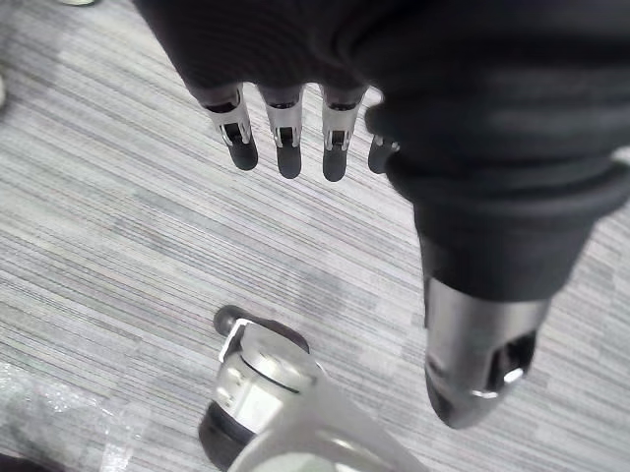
Point to the carpet.

(118, 246)

